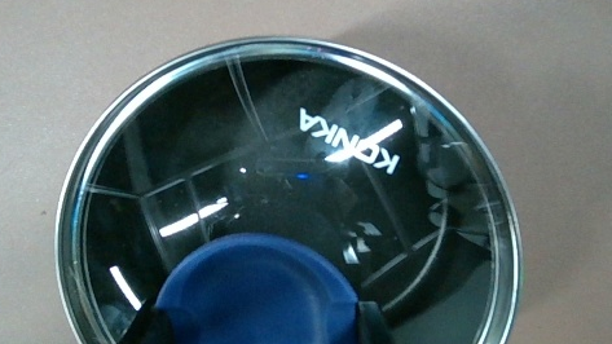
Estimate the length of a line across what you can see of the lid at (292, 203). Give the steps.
Actual span ≈ 15.7 cm
Edges: (67, 178), (516, 229)
Span in pixels = √((516 − 67)² + (229 − 178)²) = 452 px
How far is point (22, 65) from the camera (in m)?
0.273
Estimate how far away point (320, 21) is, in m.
0.253
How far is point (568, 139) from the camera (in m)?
0.250
